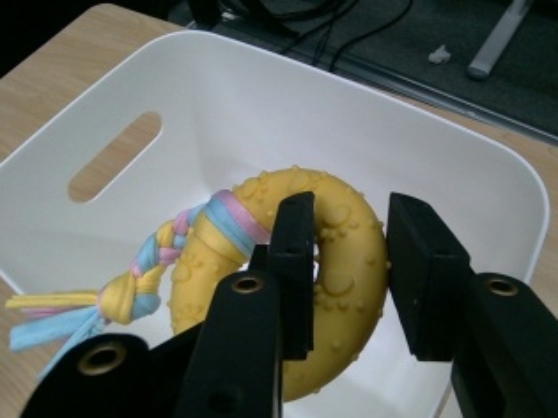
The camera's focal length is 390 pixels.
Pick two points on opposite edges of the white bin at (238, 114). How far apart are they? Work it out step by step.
Actual size ≈ 26.9 cm
Edges: (1, 165), (514, 152)
Size in pixels = √((514 - 1)² + (165 - 152)²) = 513 px
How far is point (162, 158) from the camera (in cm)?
30.2
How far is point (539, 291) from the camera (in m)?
0.295
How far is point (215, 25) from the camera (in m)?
1.499
